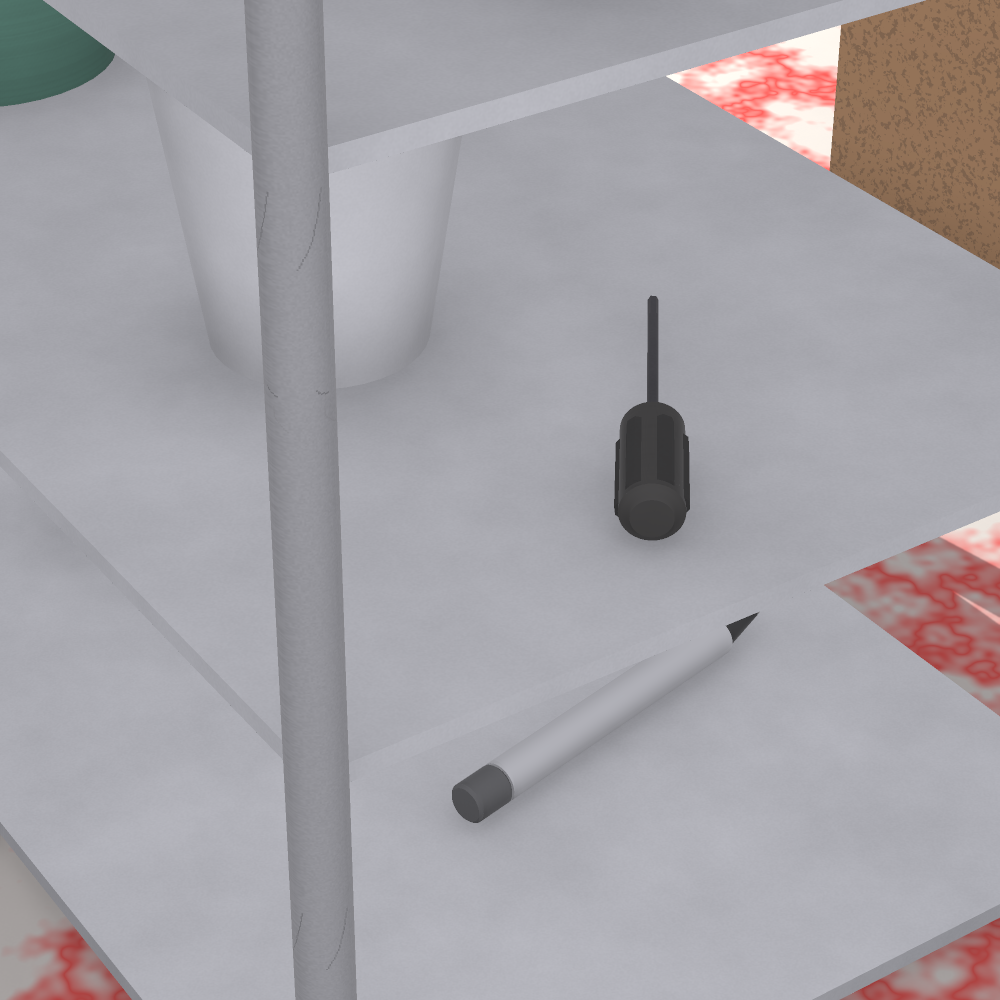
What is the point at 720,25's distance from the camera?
1.887 ft

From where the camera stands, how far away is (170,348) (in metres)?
0.77

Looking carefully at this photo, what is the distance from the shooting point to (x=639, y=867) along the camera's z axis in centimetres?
81.2

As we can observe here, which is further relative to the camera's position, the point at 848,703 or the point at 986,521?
the point at 986,521

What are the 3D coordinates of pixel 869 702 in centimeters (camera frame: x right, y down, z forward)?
(12.1, 6.6, 88.0)

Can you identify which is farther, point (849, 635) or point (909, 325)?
point (849, 635)

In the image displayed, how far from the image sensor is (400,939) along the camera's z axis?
78.5 centimetres

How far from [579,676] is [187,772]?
0.794ft

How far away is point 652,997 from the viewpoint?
2.512 feet

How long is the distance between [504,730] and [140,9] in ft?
1.14

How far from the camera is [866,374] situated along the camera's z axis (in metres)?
0.75

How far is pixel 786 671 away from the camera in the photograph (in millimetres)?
894

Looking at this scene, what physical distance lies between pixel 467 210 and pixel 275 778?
188mm

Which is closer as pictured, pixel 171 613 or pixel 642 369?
pixel 171 613

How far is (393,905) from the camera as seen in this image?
0.80 metres

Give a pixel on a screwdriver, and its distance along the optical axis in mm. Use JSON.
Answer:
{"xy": [652, 457], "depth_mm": 684}

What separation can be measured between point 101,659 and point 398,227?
0.24 meters

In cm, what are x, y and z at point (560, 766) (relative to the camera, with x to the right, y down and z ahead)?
(1.9, 8.4, 84.6)
